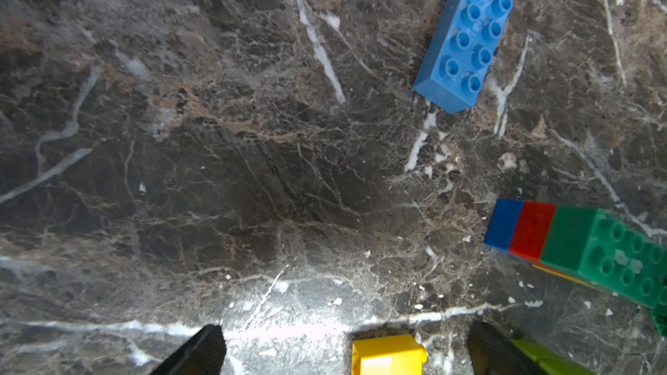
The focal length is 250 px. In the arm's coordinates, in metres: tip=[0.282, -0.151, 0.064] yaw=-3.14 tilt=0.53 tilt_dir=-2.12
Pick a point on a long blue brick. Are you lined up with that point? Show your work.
Long blue brick: pixel (462, 42)
Spot straight below the gripper: (316, 283)
Error right in the picture ≈ 0.078 m
Error up in the picture ≈ 0.127 m
Picture right, in the arm's axes = (cos(yaw), sin(yaw)) = (cos(-3.14), sin(-3.14)) = (-1.000, -0.002)
Picture up, in the arm's axes = (-sin(yaw), cos(yaw)) = (0.002, -1.000)
Move = error right × picture right + error up × picture up = 0.078 × (-1.000, -0.002) + 0.127 × (0.002, -1.000) = (-0.078, -0.127) m
Goal = tip + move = (0.282, -0.151) + (-0.078, -0.127) = (0.204, -0.278) m
Distance to move = √((-0.078)² + (-0.127)²) = 0.149 m
Lined up (within 0.02 m)? 0.149 ≥ 0.02, so no
